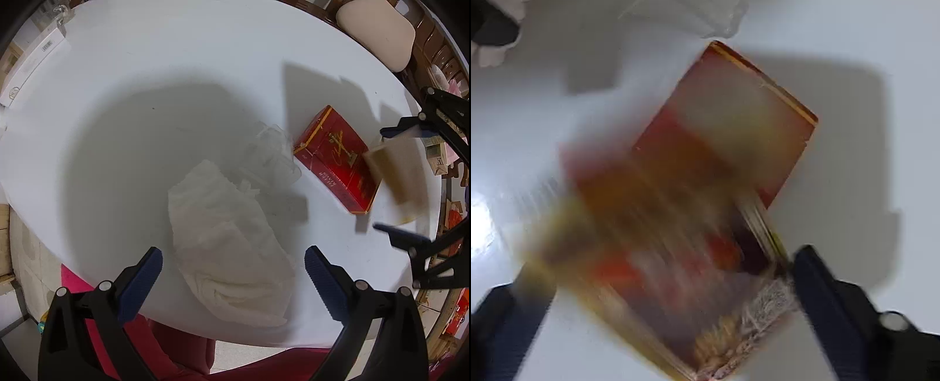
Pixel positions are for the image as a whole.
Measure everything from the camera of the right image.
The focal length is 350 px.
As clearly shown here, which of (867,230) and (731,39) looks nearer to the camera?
(731,39)

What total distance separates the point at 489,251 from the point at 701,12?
0.149 meters

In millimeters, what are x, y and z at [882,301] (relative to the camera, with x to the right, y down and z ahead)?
(108, 69, 186)

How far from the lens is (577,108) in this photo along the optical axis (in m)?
0.141

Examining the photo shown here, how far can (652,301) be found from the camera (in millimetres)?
110

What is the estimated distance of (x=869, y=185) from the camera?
0.177 m

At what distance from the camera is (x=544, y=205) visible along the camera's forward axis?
14.0 cm

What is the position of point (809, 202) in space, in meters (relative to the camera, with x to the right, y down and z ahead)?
(0.052, 0.006, 0.169)

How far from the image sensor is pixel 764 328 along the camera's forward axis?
0.120 meters

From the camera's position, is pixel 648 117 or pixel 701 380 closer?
pixel 701 380

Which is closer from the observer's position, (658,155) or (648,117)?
(658,155)

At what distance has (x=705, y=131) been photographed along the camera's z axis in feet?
0.424

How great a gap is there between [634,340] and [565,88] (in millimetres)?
106

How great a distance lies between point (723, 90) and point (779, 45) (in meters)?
0.053

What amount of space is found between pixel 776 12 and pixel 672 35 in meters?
0.057

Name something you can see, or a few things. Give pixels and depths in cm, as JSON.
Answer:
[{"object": "yellow patterned box", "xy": [677, 267], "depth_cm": 11.1}, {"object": "red box", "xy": [733, 102], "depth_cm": 13.2}]

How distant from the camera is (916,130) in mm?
185

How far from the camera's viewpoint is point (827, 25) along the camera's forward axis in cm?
16.6
